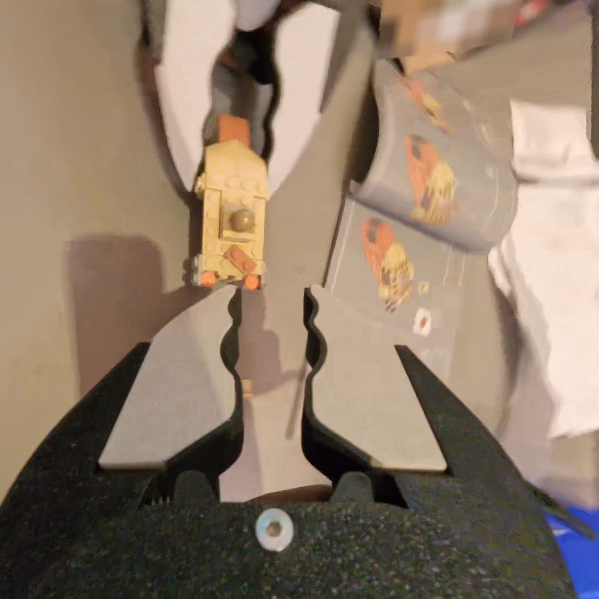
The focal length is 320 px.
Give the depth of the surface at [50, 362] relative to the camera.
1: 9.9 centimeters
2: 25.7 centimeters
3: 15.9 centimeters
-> 3
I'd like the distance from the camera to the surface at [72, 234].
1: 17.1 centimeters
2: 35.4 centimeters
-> 1
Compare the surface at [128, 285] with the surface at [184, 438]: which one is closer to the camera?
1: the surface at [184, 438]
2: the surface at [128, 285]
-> 1
